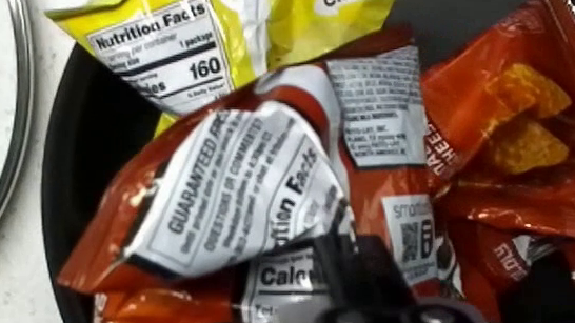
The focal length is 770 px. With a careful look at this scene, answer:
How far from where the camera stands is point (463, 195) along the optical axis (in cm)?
29.6

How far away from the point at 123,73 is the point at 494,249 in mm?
153

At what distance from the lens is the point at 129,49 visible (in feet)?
0.871

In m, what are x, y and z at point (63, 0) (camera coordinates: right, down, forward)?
(-0.101, -0.072, 0.342)

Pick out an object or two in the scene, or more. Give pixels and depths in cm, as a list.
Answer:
- yellow bag (257, 3): 25.9 cm

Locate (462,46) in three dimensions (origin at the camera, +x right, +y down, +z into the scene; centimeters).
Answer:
(6.6, -4.3, 30.5)

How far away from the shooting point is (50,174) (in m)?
0.288

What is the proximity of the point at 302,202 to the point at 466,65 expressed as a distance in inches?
5.71

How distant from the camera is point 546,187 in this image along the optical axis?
300mm

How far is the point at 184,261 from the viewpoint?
16.5 centimetres

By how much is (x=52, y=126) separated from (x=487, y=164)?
164 millimetres

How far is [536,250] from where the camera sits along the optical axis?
0.297 metres

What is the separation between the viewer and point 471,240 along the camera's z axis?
0.977ft

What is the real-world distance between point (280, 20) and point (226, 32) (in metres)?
0.019

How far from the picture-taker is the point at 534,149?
0.295 m
